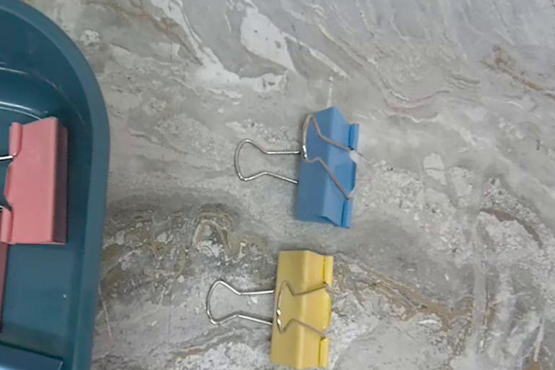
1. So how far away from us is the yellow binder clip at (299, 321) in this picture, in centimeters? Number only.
22.2
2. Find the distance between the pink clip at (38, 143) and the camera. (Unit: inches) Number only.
8.3
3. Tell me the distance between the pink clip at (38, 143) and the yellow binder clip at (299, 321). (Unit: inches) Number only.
5.4
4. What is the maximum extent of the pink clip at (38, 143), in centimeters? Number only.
5.0
